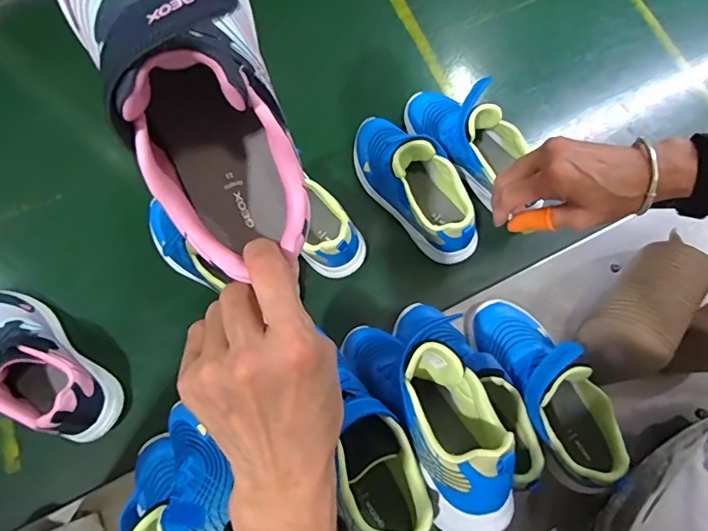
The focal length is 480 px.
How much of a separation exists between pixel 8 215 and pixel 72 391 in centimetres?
29.4

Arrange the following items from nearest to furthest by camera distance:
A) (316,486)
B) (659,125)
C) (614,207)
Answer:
(316,486), (614,207), (659,125)

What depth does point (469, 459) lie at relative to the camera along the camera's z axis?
14.12 inches

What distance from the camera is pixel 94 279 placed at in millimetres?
670

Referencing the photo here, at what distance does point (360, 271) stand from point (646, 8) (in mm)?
618

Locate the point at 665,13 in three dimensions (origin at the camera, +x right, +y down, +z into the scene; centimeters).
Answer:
(49.8, -40.2, 71.5)

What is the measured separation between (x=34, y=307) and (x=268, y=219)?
1.550 ft

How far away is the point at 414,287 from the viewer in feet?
2.07

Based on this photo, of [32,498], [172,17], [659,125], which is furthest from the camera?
[659,125]

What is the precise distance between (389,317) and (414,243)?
10.5 cm

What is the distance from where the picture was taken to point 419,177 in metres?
0.65

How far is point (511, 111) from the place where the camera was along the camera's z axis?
0.71 meters

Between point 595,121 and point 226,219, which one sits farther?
point 595,121

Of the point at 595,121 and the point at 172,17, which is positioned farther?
the point at 595,121

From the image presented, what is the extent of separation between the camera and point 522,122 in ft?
2.34

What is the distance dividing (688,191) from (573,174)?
82 millimetres

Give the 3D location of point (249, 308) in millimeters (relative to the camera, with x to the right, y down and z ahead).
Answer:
(-50, 21, 242)

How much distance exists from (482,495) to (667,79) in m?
0.68

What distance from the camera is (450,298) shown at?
2.016 ft

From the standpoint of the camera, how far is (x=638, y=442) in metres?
0.54

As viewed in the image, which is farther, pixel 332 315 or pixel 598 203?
pixel 332 315

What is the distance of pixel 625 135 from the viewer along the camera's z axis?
0.68 m

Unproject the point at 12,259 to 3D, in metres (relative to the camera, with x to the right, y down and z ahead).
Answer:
(-0.444, -0.010, 0.671)
